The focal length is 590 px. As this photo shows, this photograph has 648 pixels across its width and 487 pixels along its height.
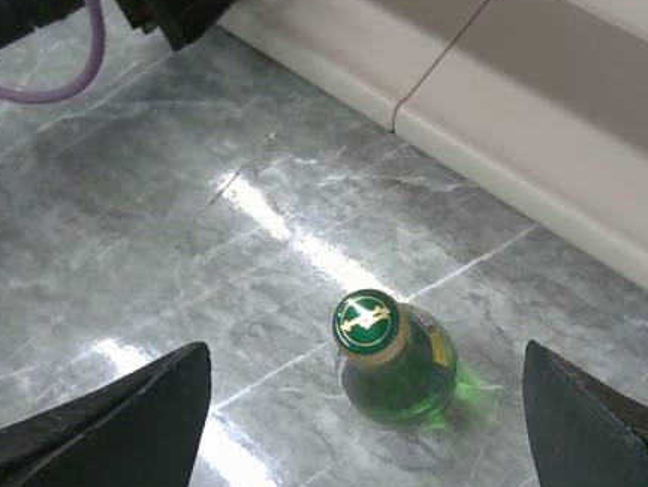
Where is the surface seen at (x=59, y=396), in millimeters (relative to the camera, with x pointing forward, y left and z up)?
(441, 192, -112)

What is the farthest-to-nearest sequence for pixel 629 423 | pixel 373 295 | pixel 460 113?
pixel 460 113, pixel 373 295, pixel 629 423

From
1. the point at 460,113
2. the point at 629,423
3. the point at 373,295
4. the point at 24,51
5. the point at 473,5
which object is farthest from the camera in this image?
the point at 24,51

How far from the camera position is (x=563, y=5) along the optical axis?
431mm

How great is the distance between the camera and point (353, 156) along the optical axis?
1.490 ft

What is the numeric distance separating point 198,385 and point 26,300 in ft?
1.269

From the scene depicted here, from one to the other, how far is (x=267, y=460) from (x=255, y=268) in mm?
136

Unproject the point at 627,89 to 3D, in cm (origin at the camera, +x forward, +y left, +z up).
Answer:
(39.8, -21.2, 10.8)

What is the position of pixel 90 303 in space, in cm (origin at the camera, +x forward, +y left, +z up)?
(46.1, 17.5, -4.6)

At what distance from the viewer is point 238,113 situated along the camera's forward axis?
0.490 m

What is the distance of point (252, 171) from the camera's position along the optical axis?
46.9 centimetres

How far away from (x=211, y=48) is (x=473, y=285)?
29.9 cm

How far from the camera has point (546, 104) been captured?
40.7 centimetres

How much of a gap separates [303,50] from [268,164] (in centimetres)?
9.0

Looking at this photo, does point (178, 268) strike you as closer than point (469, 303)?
No

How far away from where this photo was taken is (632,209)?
368mm

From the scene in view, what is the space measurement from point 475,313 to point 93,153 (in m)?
0.335

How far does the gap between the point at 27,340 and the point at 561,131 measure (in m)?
0.420

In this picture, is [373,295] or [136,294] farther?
[136,294]

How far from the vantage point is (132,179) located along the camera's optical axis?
49.1 centimetres

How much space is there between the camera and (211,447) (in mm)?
402

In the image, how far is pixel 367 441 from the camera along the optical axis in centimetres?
38.1
